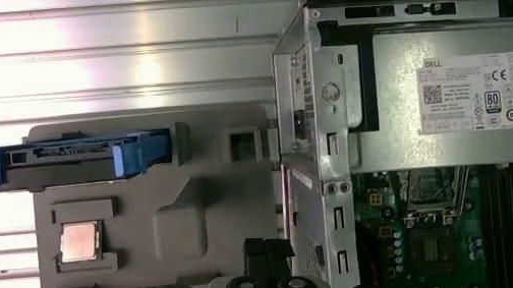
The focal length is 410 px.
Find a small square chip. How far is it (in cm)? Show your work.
Pixel: (79, 240)
Edges: (60, 243), (100, 240)
Span in the image = √((100 − 60)² + (243 − 240)²) = 40 px
Physical span ≈ 3.5 cm
Distance = focal length × physical span / span in the image = 410 × 3.5 / 40 = 35.9 cm
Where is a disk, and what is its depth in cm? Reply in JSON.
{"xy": [59, 160], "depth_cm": 22.1}
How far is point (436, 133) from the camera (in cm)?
22.2
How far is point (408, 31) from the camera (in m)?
0.221
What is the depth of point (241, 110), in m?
0.378
